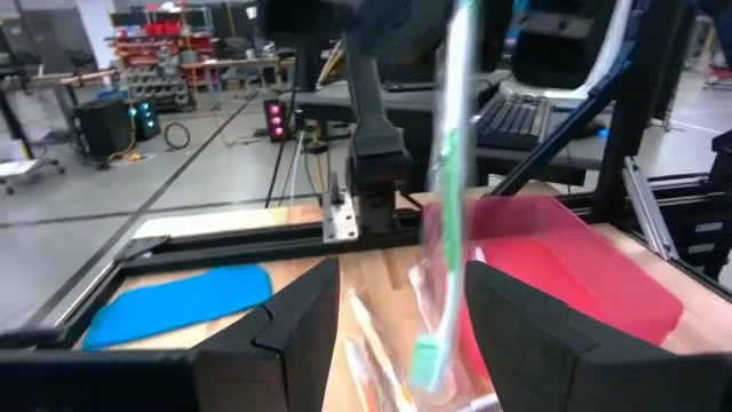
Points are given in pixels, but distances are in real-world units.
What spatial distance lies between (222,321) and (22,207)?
3222mm

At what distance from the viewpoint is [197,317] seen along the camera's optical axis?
0.424 m

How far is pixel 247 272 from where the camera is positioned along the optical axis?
0.500 m

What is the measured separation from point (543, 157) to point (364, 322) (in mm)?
338

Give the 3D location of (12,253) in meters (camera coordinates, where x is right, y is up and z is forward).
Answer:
(-2.041, -0.252, 2.096)

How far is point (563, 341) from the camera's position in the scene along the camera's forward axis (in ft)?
0.202

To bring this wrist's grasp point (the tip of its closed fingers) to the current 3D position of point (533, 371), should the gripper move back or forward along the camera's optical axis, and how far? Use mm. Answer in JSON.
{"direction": "back", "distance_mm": 39}

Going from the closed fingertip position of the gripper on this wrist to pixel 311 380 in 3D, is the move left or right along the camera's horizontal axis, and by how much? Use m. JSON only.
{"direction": "left", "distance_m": 0.022}

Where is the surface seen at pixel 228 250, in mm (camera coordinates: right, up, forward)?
(-203, -59, 533)

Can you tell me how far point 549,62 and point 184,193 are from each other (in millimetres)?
2930

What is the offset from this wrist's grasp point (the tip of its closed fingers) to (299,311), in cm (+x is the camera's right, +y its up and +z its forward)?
(-2.4, -0.1, -3.8)

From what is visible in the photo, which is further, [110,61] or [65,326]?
[110,61]

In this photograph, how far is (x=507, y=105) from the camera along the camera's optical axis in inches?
35.85

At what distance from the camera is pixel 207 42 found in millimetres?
4432

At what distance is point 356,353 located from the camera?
14.41 inches

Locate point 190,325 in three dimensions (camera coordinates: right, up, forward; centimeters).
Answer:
(-20.2, -13.1, 41.5)

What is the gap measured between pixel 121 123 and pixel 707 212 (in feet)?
14.132

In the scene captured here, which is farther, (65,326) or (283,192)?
(283,192)

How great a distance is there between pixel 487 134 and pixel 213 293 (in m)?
0.558

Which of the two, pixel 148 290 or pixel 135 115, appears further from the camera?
pixel 135 115

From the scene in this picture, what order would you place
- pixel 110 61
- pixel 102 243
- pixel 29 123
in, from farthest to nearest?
pixel 110 61 → pixel 29 123 → pixel 102 243

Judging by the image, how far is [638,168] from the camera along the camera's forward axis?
0.528 meters

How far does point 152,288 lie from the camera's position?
18.67 inches

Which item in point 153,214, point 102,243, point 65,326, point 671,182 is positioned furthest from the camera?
point 153,214

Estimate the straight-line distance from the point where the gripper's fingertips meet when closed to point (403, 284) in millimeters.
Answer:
362

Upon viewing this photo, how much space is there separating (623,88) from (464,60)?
474mm

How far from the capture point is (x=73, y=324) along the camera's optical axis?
399 mm
